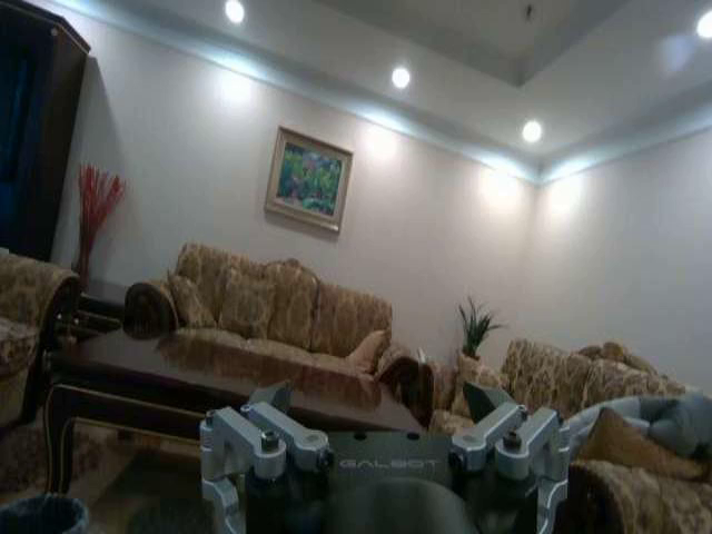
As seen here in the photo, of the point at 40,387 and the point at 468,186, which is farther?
the point at 468,186

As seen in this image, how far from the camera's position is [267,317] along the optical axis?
3.295m

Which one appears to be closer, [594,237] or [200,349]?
[200,349]

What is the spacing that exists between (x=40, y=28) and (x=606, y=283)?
16.289 ft

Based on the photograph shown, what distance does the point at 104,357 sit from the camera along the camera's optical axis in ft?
5.183

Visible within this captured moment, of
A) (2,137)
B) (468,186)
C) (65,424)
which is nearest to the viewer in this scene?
(65,424)

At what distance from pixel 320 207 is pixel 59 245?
2.458 metres

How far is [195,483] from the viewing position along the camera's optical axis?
77.20 inches

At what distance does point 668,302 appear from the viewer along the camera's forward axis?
253.4cm

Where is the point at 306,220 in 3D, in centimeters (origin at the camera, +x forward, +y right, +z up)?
(375.5, -55.1, 40.0)

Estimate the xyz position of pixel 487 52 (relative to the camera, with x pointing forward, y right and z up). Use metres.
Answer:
(3.032, 1.083, 1.387)

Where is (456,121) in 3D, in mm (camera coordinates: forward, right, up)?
(3970, 1070, 1242)

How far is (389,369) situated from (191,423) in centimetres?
166.0

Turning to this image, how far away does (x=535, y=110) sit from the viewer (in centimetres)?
337.5

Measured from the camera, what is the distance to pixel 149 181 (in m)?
3.481

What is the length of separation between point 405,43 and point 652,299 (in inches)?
95.01

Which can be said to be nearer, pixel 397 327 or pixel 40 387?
pixel 40 387

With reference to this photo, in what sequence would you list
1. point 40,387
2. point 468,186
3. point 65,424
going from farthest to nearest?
point 468,186
point 40,387
point 65,424

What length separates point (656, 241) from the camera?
270.5 cm

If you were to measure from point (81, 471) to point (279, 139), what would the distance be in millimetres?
2663

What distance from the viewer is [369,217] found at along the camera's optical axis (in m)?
3.889

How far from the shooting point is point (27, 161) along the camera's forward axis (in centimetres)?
297.1

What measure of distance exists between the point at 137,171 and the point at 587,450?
153.42 inches
